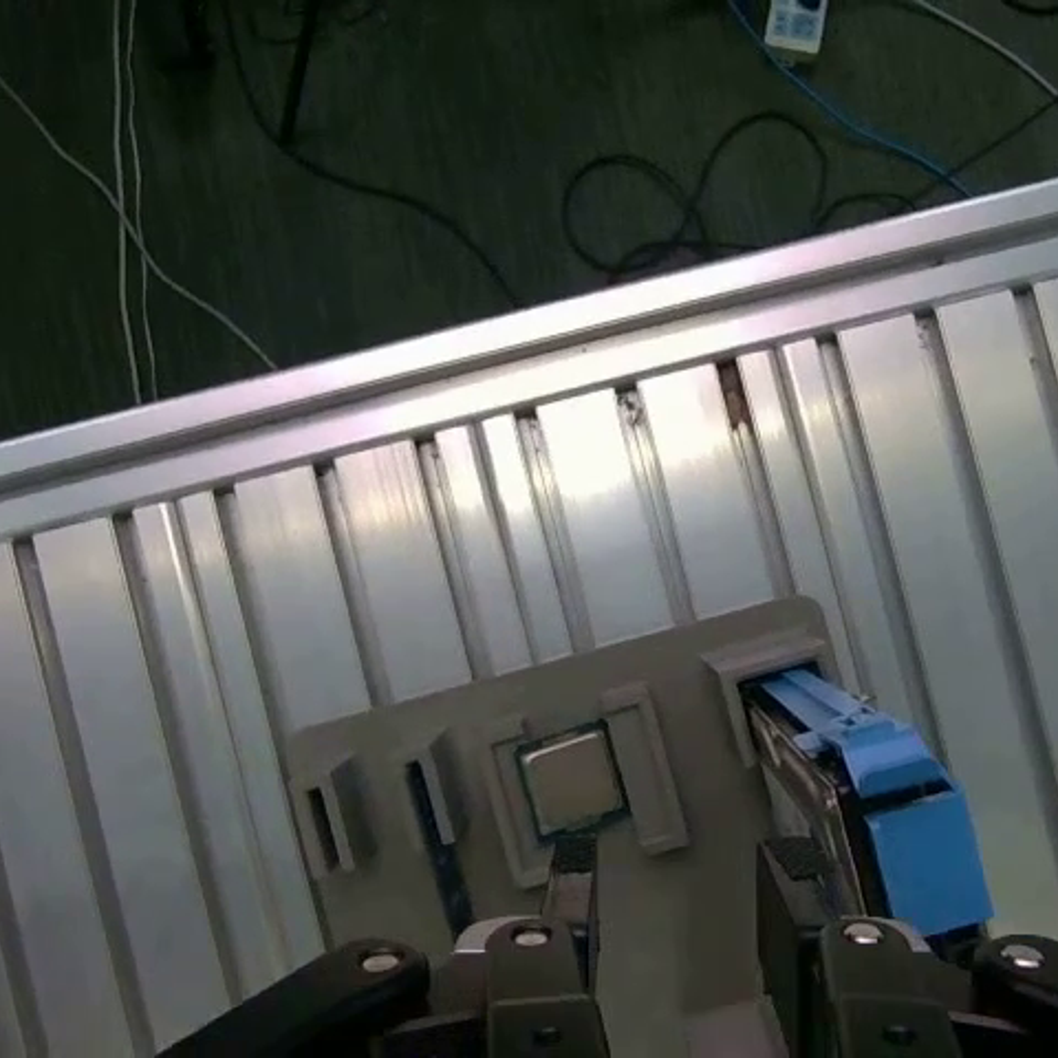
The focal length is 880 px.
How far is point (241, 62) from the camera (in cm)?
118.5
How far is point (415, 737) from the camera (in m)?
0.323
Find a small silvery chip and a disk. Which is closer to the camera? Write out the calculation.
Small silvery chip: at (567, 776), depth ≈ 31.5 cm
Disk: at (895, 805), depth ≈ 17.7 cm
Comparison: 17.7 < 31.5
Answer: disk
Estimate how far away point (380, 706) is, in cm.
33.8
